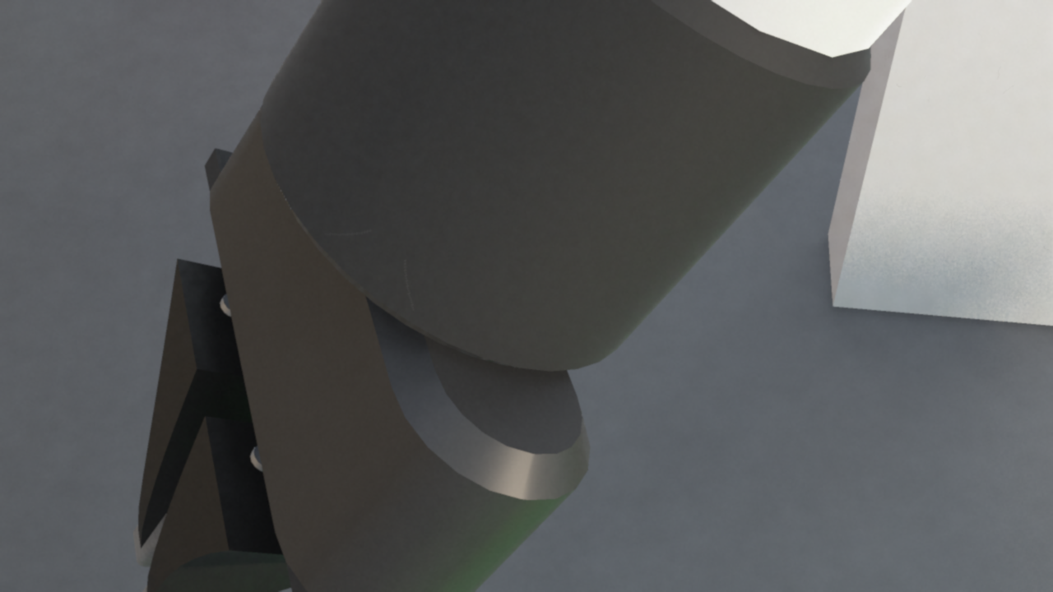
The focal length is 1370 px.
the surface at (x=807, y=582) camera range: 1.7 meters
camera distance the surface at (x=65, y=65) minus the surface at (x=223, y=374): 2.1 meters
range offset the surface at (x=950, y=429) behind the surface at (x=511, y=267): 1.7 meters
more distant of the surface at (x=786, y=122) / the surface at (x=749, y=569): the surface at (x=749, y=569)
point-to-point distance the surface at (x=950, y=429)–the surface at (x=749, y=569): 0.4 meters
